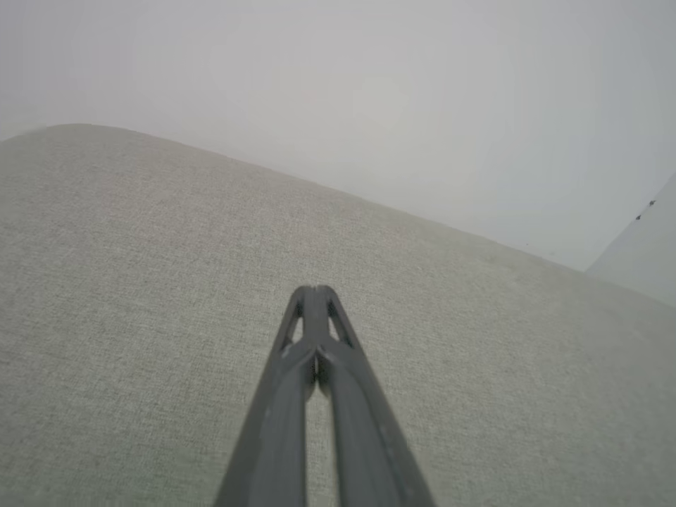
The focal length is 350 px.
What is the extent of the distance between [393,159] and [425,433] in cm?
50.5

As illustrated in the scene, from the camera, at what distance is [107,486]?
0.145 m

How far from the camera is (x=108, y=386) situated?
173mm

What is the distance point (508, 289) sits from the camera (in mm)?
387

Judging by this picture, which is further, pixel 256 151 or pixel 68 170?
pixel 256 151

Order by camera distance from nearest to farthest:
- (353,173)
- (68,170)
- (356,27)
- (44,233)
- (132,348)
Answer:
(132,348)
(44,233)
(68,170)
(356,27)
(353,173)

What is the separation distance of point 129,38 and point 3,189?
355 mm

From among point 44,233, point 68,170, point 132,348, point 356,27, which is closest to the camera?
point 132,348

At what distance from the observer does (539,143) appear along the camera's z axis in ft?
2.090

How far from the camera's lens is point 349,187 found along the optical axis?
2.150ft

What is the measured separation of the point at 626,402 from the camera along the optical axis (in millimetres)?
301

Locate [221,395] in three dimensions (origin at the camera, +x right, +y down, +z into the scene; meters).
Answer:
(-0.064, 0.078, 0.188)

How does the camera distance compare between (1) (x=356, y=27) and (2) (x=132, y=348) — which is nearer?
(2) (x=132, y=348)

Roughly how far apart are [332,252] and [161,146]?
0.937 feet

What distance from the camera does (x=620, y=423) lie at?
28.0 centimetres

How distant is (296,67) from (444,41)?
0.231 m

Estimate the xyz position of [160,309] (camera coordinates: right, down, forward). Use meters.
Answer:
(-0.114, 0.036, 0.218)

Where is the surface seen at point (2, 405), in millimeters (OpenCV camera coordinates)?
(-160, 73, 151)

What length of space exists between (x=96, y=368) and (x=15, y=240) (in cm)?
13.2

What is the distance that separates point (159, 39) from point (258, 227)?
0.400 m

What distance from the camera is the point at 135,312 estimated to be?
0.211m

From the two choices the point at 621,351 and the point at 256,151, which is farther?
the point at 256,151

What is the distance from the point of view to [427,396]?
23.5 cm
